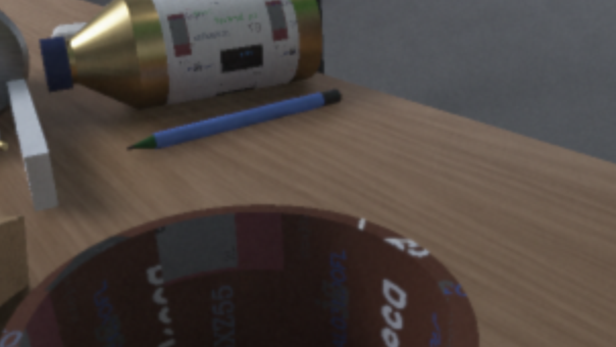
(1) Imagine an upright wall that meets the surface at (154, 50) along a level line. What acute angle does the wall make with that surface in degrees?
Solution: 12
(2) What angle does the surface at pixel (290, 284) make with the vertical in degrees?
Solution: 6
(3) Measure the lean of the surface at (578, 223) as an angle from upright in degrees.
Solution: 90
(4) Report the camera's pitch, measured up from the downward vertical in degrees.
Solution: 65
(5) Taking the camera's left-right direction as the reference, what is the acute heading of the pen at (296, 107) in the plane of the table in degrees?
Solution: 33
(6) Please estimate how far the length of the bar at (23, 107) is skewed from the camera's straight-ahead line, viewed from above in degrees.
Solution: 25
